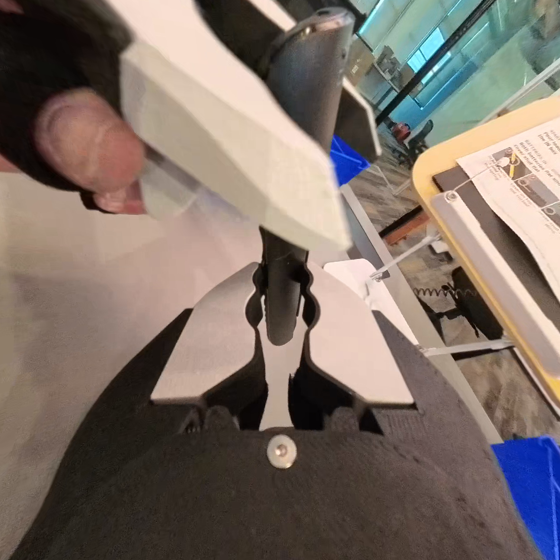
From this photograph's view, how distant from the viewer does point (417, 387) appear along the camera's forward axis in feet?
0.216

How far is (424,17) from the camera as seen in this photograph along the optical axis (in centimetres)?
458.4

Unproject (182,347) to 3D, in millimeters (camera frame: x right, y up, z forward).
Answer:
(-30, -21, 77)

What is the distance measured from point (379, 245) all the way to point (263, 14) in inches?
20.67

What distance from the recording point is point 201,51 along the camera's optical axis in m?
0.047

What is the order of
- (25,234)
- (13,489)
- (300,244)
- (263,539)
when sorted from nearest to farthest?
(263,539), (300,244), (13,489), (25,234)

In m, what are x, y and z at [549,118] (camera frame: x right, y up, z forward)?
(0.328, 0.195, 0.294)

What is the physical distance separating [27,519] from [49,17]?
0.201 metres

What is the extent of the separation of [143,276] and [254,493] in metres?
0.207

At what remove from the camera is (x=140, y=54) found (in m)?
0.041

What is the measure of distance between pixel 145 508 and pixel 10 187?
0.256 meters

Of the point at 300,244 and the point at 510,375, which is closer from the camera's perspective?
the point at 300,244

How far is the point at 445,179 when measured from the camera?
29.0cm

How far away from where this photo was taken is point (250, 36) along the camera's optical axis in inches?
3.62

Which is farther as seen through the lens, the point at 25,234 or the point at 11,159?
the point at 25,234

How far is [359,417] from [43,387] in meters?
0.184

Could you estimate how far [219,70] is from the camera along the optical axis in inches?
1.88

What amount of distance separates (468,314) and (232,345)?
6.875 ft

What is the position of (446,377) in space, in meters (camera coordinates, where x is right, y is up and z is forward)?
(0.310, -0.182, 0.444)

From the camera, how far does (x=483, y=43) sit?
13.662 feet

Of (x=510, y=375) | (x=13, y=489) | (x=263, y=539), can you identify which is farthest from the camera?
(x=510, y=375)

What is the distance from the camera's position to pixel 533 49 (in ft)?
11.971

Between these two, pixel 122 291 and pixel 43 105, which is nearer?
pixel 43 105
